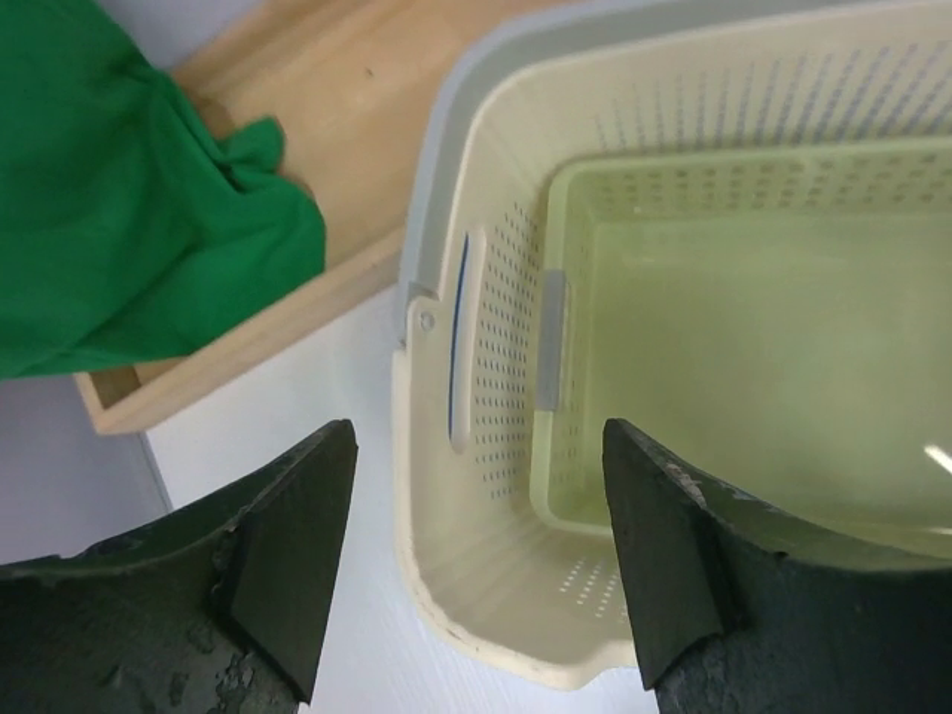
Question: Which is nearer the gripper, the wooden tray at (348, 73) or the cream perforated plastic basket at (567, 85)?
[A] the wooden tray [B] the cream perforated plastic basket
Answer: [B]

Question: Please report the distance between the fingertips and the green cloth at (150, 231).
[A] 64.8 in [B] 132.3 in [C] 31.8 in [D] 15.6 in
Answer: [D]

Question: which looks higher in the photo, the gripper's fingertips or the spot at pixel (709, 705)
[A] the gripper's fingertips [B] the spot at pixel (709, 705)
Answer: [A]

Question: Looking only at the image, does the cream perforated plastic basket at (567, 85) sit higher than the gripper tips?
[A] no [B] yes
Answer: [B]

